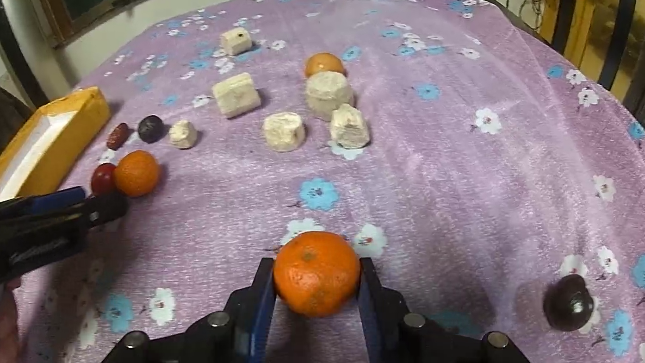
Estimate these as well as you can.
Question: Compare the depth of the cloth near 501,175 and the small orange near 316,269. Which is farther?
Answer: The cloth

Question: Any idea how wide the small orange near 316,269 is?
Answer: 1.3 inches

